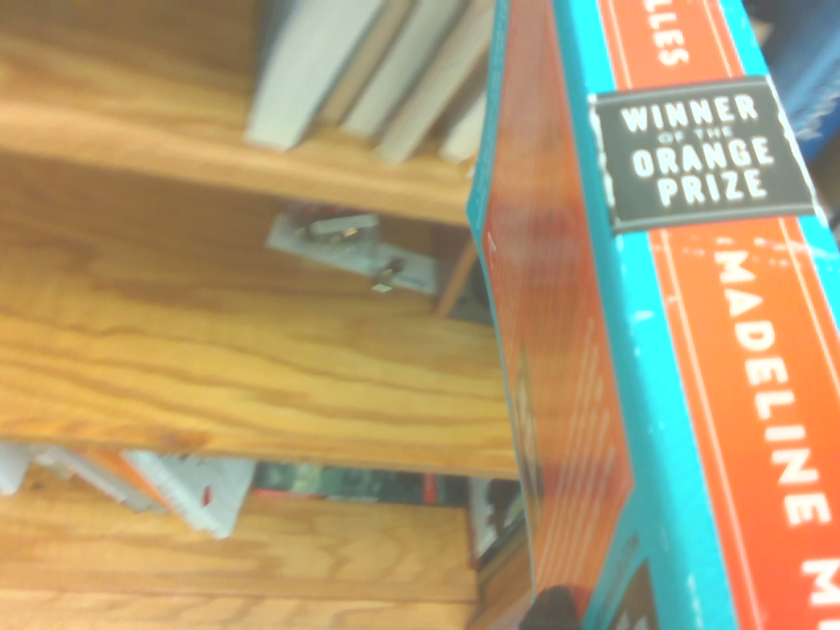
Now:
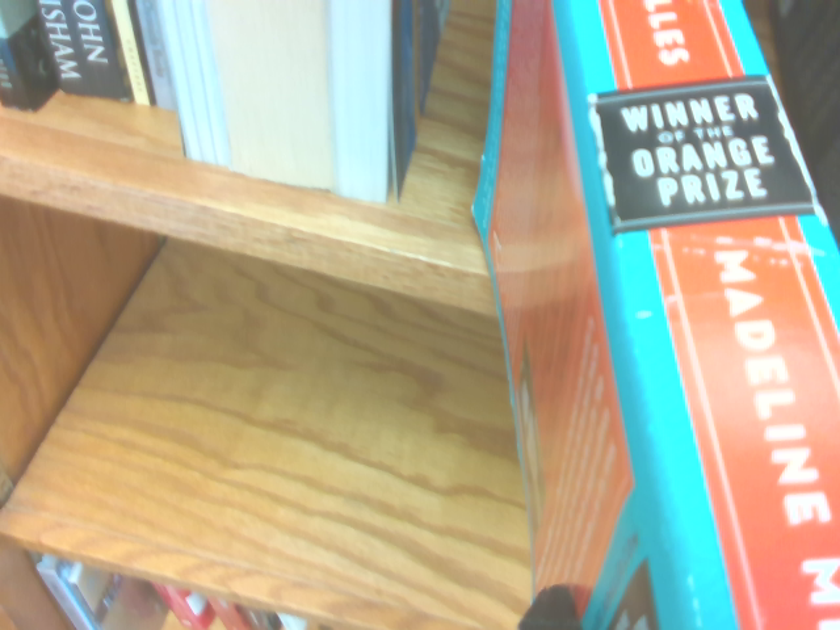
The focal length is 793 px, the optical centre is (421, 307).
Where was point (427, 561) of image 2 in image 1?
[85, 386]
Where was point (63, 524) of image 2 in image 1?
out of view
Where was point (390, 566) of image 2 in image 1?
[53, 394]
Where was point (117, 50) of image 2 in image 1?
out of view
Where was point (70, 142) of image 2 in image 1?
out of view
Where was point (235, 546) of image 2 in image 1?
out of view
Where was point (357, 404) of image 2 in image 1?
[17, 273]
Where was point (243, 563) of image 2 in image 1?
out of view
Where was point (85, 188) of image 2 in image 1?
out of view
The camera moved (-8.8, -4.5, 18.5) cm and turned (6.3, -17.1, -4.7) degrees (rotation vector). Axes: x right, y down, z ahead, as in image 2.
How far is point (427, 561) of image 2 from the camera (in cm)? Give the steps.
Match in image 1: (85, 386)
Lens distortion: small
Without the rotation = (85, 386) rotated by (-6.3, 17.1, 4.7) degrees = (328, 449)
Shift in y = 449 - 561 = -112 px
Pixels from centre = 449 - 307 = 142 px
Depth = (focal length × move down - pixels from centre × move ahead) / shift = (793 × (-4.5) - 142 × 18.5) / (-112) = (-3568.5 - 2627) / (-112) = -6195.5 / (-112) = 55.3 cm
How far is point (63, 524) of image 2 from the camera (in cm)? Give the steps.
Match in image 1: out of view, so can't triangulate
Estimated depth ≈ 55.4 cm
